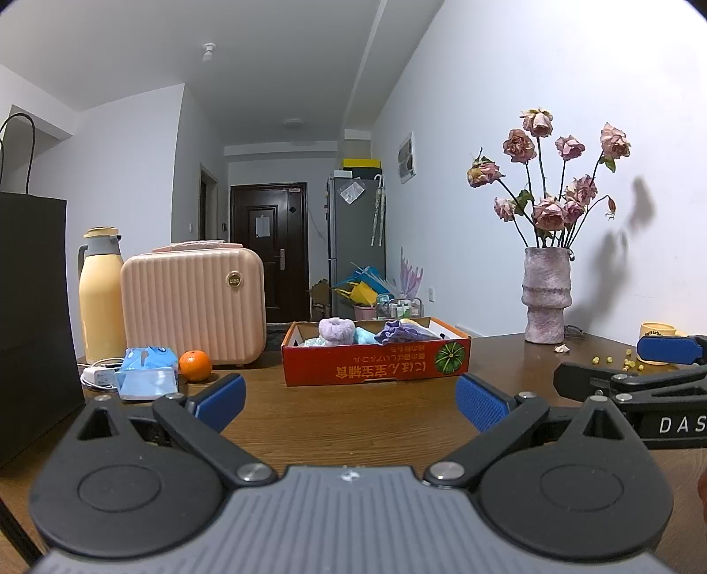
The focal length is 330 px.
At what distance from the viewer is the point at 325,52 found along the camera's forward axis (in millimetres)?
2202

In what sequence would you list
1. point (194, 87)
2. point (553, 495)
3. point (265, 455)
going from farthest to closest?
1. point (194, 87)
2. point (265, 455)
3. point (553, 495)

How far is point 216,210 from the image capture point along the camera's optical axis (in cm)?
399.8

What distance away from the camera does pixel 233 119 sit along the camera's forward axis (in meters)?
3.402

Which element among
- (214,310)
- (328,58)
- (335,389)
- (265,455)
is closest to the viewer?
(265,455)

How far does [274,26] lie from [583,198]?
94.13 inches

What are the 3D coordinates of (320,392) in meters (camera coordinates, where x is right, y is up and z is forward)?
(-0.050, -0.155, 0.508)

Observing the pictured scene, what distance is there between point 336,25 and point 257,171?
3.077 m

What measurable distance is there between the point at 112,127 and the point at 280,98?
1.784 metres

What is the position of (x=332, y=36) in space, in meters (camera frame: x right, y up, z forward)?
(-0.147, 1.992, 1.977)

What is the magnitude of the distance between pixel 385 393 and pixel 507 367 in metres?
0.264

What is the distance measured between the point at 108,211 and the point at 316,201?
306.7 cm

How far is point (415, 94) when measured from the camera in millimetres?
2092

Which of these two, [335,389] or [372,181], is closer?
[335,389]

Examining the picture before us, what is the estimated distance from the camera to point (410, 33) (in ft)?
5.850

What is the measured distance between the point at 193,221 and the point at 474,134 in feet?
9.343

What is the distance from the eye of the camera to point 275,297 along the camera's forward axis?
4.893 meters

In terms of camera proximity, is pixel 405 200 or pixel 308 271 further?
pixel 308 271

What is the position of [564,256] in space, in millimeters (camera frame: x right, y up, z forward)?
(510, 92, 673)

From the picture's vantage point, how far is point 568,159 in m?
0.551

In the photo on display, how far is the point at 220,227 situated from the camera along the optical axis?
4.177 metres

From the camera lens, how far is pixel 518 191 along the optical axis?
3.629 feet

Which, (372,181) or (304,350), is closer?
(304,350)
